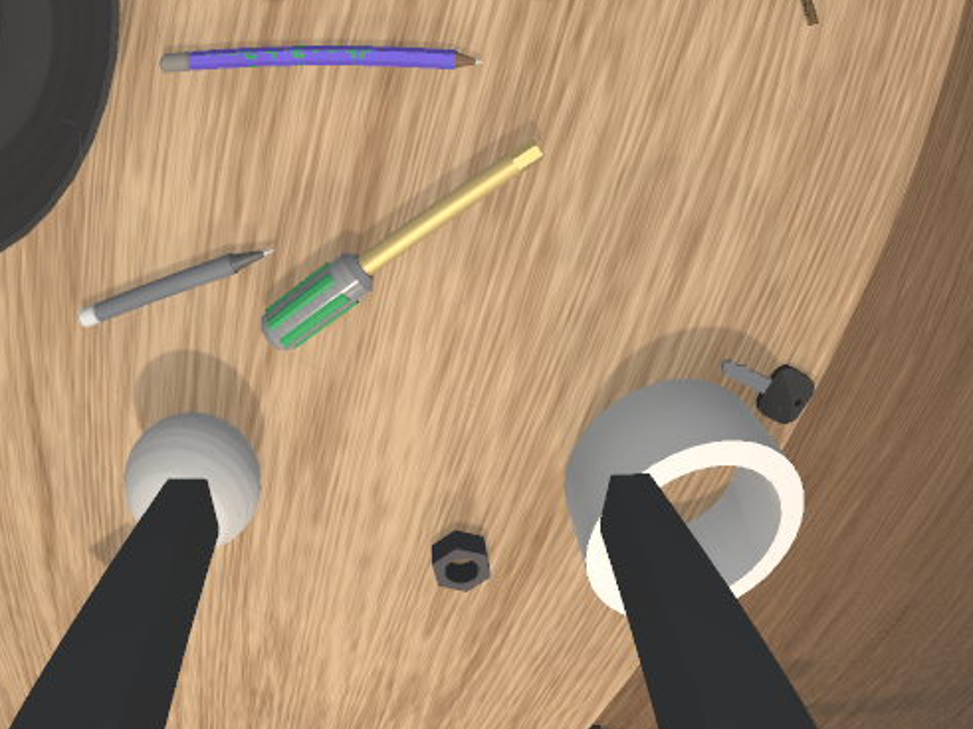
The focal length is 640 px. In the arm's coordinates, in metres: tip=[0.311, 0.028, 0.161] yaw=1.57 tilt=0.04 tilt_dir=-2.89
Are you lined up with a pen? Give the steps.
Pen: pixel (169, 286)
Going straight down, the gripper lands at: (410, 247)
Error right in the picture ≈ -0.091 m
Error up in the picture ≈ -0.009 m
Picture right, in the arm's axes = (cos(yaw), sin(yaw)) = (cos(1.57), sin(1.57)) = (0.001, 1.000)
Picture up, in the arm's axes = (-sin(yaw), cos(yaw)) = (-1.000, 0.001)
Move = error right * picture right + error up * picture up = -0.091 * (0.001, 1.000) + (-0.009) * (-1.000, 0.001) = (0.009, -0.091) m
New position = tip + move = (0.311, 0.028) + (0.009, -0.091) = (0.320, -0.063) m
Distance to move = sqrt(0.009^2 + (-0.091)^2) = 0.091 m
Lined up (within 0.02 m)? 0.091 >= 0.02, so no
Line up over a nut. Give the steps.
Nut: pixel (460, 571)
Going straight down, the gripper lands at: (410, 247)
Error right in the picture ≈ 0.023 m
Error up in the picture ≈ -0.157 m
Picture right, in the arm's axes = (cos(yaw), sin(yaw)) = (cos(1.57), sin(1.57)) = (0.001, 1.000)
Picture up, in the arm's axes = (-sin(yaw), cos(yaw)) = (-1.000, 0.001)
Move = error right * picture right + error up * picture up = 0.023 * (0.001, 1.000) + (-0.157) * (-1.000, 0.001) = (0.157, 0.023) m
New position = tip + move = (0.311, 0.028) + (0.157, 0.023) = (0.468, 0.051) m
Distance to move = sqrt(0.157^2 + 0.023^2) = 0.159 m
Already lined up (within 0.02 m)? 0.159 >= 0.02, so no
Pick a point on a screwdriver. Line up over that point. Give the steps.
Screwdriver: pixel (357, 272)
Going straight down, the gripper lands at: (410, 247)
Error right in the picture ≈ -0.018 m
Error up in the picture ≈ -0.004 m
Picture right, in the arm's axes = (cos(yaw), sin(yaw)) = (cos(1.57), sin(1.57)) = (0.001, 1.000)
Picture up, in the arm's axes = (-sin(yaw), cos(yaw)) = (-1.000, 0.001)
Move = error right * picture right + error up * picture up = -0.018 * (0.001, 1.000) + (-0.004) * (-1.000, 0.001) = (0.004, -0.018) m
New position = tip + move = (0.311, 0.028) + (0.004, -0.018) = (0.315, 0.010) m
Distance to move = sqrt(0.004^2 + (-0.018)^2) = 0.018 m
Already lined up (within 0.02 m)? 0.018 < 0.02, so yes
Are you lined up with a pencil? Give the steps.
Pencil: pixel (316, 58)
Going straight down, the gripper lands at: (410, 247)
Error right in the picture ≈ -0.030 m
Error up in the picture ≈ 0.070 m
Picture right, in the arm's axes = (cos(yaw), sin(yaw)) = (cos(1.57), sin(1.57)) = (0.001, 1.000)
Picture up, in the arm's axes = (-sin(yaw), cos(yaw)) = (-1.000, 0.001)
Move = error right * picture right + error up * picture up = -0.030 * (0.001, 1.000) + 0.070 * (-1.000, 0.001) = (-0.070, -0.030) m
New position = tip + move = (0.311, 0.028) + (-0.070, -0.030) = (0.241, -0.002) m
Distance to move = sqrt((-0.070)^2 + (-0.030)^2) = 0.076 m
Lined up (within 0.02 m)? 0.076 >= 0.02, so no
